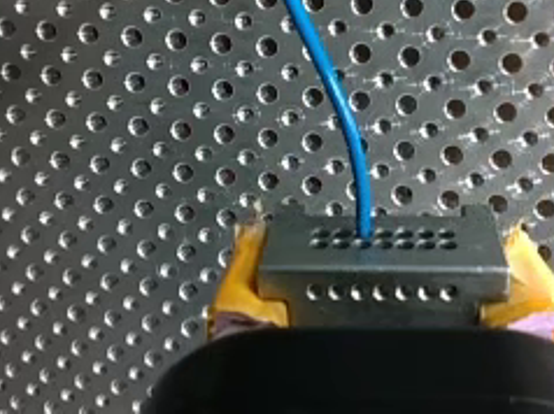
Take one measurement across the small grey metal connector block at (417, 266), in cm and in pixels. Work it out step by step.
Real size ≈ 4.1 cm
Endpoints: (261, 266), (506, 266)
Size in the image = 506 - 261 = 245 px
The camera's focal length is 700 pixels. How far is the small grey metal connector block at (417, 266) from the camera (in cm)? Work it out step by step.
Depth = focal length * real size / size in the image = 700 * 4.1 / 245 = 11.7 cm
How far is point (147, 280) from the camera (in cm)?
34.1
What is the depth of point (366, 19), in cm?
28.1
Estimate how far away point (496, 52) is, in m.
0.28
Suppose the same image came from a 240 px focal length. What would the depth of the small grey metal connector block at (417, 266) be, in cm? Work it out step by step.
Depth = focal length * real size / size in the image = 240 * 4.1 / 245 = 4.0 cm
